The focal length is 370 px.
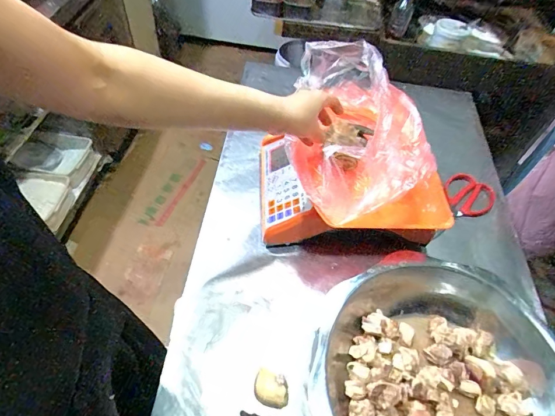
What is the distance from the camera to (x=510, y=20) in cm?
119.7

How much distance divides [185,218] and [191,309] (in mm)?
1165

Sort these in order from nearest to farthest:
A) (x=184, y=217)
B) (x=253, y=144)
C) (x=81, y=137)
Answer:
(x=253, y=144), (x=81, y=137), (x=184, y=217)

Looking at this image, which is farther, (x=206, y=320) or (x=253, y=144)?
(x=253, y=144)

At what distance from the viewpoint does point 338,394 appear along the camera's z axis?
50.1cm

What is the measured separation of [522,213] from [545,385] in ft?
2.141

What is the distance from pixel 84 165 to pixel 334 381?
143.3 centimetres

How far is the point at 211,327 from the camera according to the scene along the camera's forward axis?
54.8 cm

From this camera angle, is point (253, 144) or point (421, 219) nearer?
point (421, 219)

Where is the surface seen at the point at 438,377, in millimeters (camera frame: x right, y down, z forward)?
(228, 241, 526)

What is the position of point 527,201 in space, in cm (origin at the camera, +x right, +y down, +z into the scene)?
(69.0, -1.7, 102.8)

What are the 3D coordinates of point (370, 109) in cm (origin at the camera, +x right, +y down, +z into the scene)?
(16.5, -17.4, 65.9)

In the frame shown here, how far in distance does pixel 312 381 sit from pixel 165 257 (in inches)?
44.81

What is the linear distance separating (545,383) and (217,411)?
455 millimetres

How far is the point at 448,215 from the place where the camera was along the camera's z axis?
0.570m

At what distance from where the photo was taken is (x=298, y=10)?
4.202 feet

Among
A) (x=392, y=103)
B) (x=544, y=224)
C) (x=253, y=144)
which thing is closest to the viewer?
(x=392, y=103)

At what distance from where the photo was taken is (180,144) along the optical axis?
1901 millimetres

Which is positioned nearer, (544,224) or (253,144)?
(253,144)

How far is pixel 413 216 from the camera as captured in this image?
22.60 inches

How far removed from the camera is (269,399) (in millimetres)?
490

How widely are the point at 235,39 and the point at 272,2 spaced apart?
1.382 metres

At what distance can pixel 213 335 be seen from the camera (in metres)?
0.545
